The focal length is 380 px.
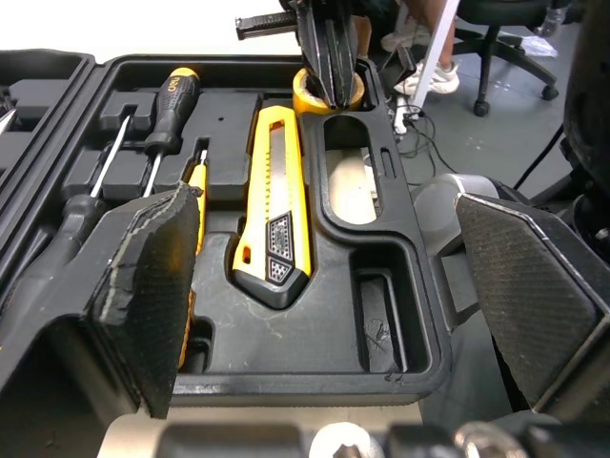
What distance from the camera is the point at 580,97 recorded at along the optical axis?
8.13 inches

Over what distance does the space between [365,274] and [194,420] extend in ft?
0.316

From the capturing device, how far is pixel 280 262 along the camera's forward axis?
166 mm

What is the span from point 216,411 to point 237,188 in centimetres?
10.6

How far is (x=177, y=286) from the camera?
7.9 centimetres

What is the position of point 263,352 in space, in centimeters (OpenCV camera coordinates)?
(-1.6, 4.8, 14.5)

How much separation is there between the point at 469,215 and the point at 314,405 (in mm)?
87

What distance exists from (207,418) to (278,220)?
89 millimetres

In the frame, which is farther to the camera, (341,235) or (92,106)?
(92,106)

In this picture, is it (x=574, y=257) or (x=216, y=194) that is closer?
(x=574, y=257)

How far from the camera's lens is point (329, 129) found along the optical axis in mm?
227

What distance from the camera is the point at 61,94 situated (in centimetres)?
22.7

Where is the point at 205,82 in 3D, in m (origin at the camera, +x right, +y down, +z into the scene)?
(-0.073, -0.105, 0.270)

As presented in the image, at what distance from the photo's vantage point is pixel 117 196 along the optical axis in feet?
0.650

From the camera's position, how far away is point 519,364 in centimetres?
7.5

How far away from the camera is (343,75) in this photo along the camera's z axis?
220 millimetres

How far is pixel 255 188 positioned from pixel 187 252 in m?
0.114

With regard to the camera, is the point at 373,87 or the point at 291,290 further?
the point at 373,87

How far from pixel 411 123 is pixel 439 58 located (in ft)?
0.767

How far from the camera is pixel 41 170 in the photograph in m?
0.190

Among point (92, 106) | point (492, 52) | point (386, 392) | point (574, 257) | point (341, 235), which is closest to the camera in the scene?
point (574, 257)

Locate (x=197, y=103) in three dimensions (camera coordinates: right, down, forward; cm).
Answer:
(-6.9, -8.0, 24.0)

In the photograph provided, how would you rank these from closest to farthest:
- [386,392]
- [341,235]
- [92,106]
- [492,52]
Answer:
1. [386,392]
2. [341,235]
3. [92,106]
4. [492,52]
